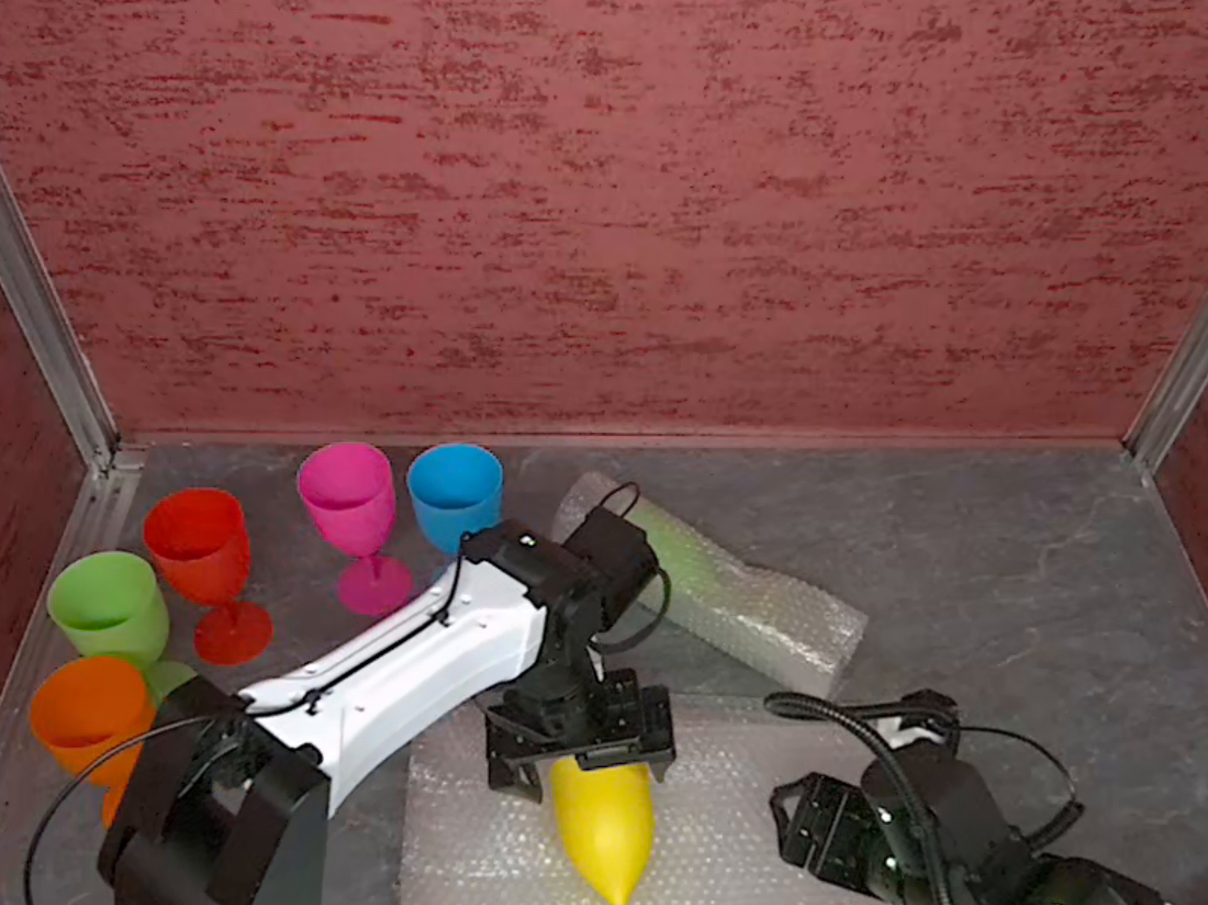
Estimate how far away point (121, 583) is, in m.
0.91
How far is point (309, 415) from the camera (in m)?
1.24
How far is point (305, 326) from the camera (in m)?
1.14
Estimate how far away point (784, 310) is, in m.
1.11
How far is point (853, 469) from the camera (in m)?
1.22
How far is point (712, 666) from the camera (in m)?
1.05
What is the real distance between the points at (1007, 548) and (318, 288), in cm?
75.6
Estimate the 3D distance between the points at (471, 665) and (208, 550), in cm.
41.0
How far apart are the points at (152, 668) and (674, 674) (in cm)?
47.5
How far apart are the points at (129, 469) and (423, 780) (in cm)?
56.6
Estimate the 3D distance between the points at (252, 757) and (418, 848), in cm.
38.9
